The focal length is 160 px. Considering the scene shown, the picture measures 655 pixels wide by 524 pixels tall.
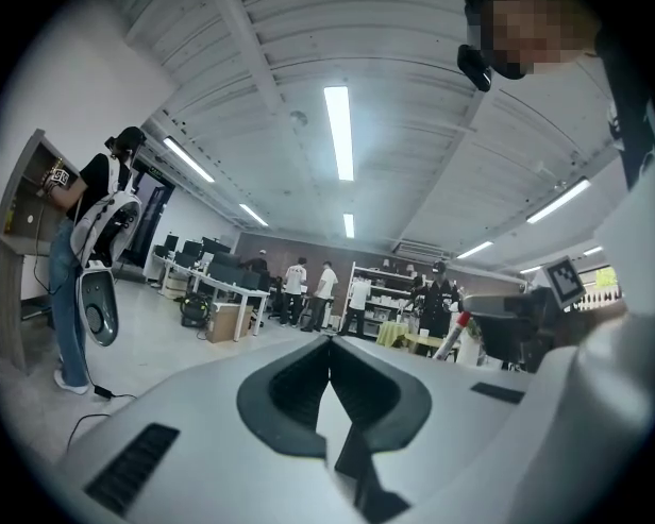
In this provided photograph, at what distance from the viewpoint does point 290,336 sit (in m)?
2.89

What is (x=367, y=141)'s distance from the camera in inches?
67.91

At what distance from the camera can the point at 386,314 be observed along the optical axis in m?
3.93

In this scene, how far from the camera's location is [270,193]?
135.58 inches

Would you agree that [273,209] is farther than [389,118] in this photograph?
Yes

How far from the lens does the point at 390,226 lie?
3818 millimetres

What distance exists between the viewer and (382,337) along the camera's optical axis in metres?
2.90

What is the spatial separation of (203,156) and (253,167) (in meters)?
1.09

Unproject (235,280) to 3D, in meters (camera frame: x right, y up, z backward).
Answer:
(-1.331, -0.266, -2.129)

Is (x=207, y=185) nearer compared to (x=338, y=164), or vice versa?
(x=338, y=164)

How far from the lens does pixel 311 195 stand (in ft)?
9.81

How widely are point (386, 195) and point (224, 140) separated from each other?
2923mm

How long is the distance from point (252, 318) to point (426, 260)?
16.450 feet

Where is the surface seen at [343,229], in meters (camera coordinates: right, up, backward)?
(0.482, 0.963, -4.599)

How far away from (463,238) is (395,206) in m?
2.15

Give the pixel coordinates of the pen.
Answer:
(458, 324)

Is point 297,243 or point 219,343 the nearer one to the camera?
point 219,343

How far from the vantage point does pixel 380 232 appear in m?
4.25
